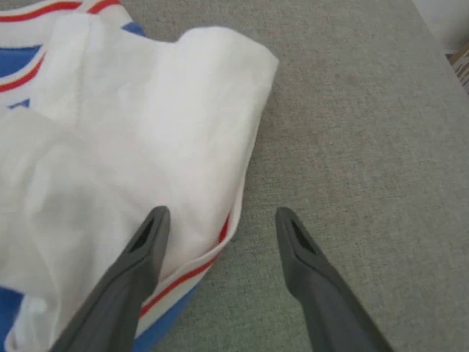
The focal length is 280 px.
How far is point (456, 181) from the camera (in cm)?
17.1
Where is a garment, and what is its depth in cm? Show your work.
Position in the image: (129, 141)
Endpoints: (23, 291), (216, 27)
Size in pixels = √((216 - 23)² + (291 - 27)²) = 327 px
Actual size ≈ 12.4 cm
Depth = focal length × actual size / size in pixels = 280 × 12.4 / 327 = 10.6 cm
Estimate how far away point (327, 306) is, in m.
0.070
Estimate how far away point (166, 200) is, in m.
0.111
